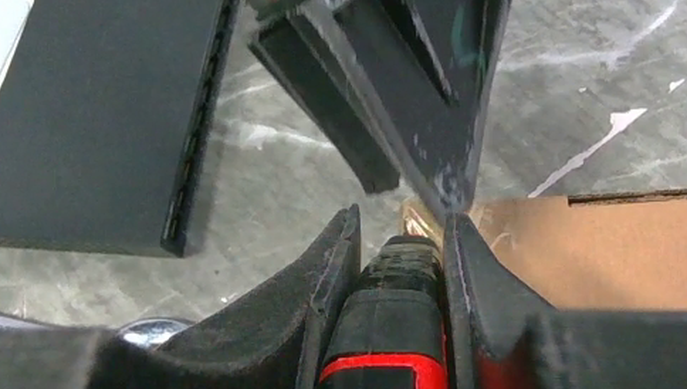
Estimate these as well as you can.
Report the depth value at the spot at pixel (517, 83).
Around 31.7 centimeters.
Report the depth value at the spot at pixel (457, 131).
Around 18.1 centimeters.
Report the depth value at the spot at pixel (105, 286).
Around 31.2 centimeters.
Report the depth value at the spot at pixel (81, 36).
Around 33.2 centimeters.
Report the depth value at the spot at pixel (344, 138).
Around 23.4 centimeters.
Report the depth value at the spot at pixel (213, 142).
Around 33.0 centimeters.
